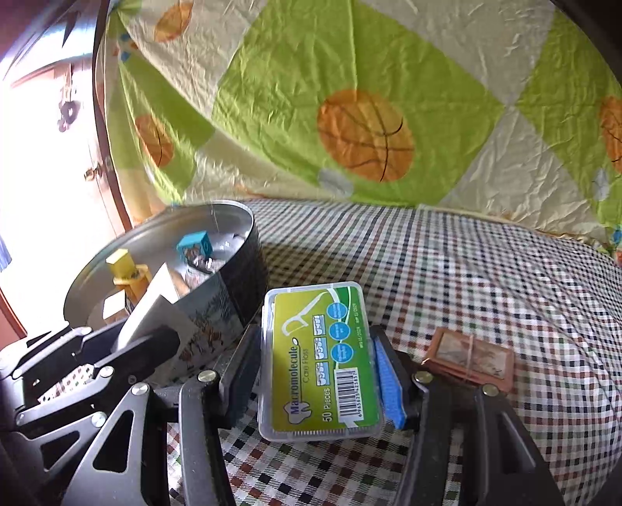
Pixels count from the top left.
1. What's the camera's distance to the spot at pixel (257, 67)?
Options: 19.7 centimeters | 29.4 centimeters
29.4 centimeters
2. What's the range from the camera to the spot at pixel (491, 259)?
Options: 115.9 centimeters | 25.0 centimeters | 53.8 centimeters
25.0 centimeters
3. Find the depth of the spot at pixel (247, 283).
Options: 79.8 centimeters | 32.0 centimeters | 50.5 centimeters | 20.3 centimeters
20.3 centimeters
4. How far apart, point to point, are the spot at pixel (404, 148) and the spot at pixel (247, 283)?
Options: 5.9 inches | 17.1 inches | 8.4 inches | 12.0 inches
12.0 inches
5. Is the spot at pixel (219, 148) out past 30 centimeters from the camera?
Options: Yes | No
Yes
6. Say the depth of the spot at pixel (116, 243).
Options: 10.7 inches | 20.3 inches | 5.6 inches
10.7 inches
